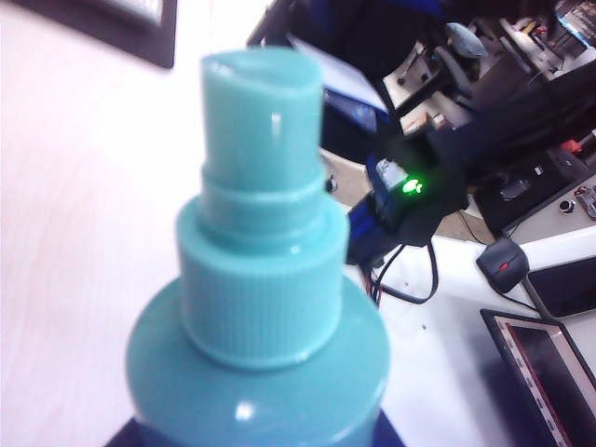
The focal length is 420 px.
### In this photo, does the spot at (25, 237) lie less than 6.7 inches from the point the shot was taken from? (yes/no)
No.

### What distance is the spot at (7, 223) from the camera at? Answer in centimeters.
~26.1 centimeters.

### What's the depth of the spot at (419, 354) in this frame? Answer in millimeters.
~430 millimeters.

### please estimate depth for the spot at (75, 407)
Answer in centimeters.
~22.7 centimeters.

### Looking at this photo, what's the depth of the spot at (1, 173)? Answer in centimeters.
~27.6 centimeters.

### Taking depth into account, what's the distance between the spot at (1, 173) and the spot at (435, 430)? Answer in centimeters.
~39.6 centimeters.

